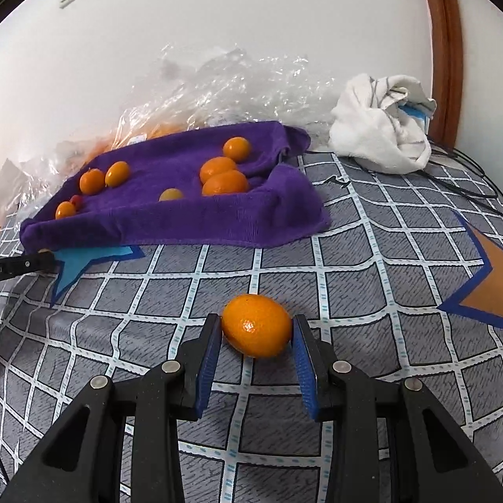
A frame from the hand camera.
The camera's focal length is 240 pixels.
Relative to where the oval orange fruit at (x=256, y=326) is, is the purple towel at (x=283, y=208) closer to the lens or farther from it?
farther
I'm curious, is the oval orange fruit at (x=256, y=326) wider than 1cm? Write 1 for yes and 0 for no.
1
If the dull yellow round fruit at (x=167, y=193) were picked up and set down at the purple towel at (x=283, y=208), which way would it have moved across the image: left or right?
right
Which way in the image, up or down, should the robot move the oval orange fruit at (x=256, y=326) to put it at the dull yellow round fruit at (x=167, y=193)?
up
